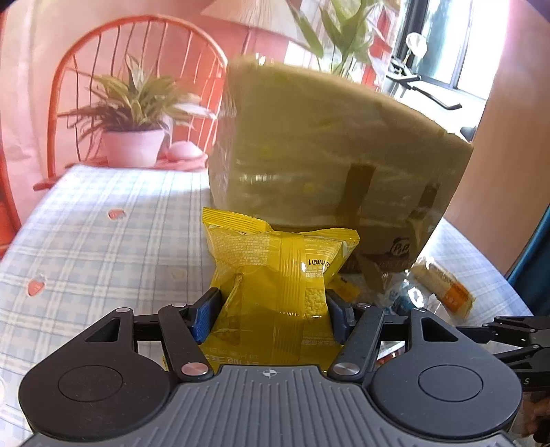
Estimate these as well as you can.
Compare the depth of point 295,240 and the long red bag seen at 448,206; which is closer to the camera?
Not in view.
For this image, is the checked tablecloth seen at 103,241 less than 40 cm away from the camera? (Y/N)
Y.
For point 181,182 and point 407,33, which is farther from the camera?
Point 407,33.
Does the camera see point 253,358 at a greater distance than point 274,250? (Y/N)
N.
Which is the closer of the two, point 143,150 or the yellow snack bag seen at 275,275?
The yellow snack bag seen at 275,275.
